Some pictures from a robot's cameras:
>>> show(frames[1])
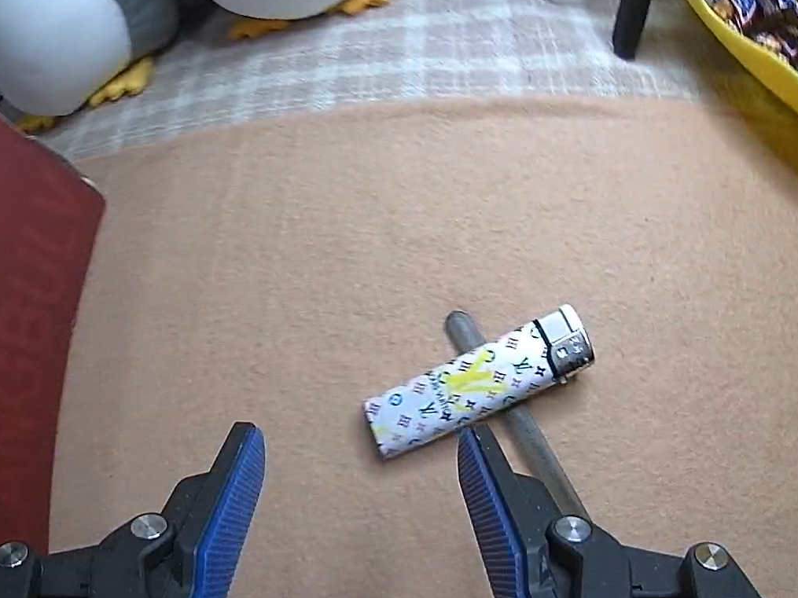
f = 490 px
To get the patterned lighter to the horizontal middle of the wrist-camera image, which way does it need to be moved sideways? Left.
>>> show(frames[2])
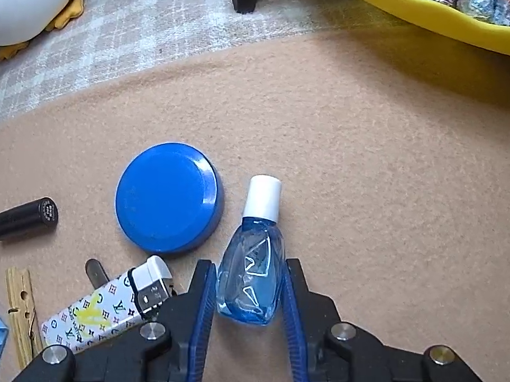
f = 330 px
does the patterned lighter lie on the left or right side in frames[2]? Left.
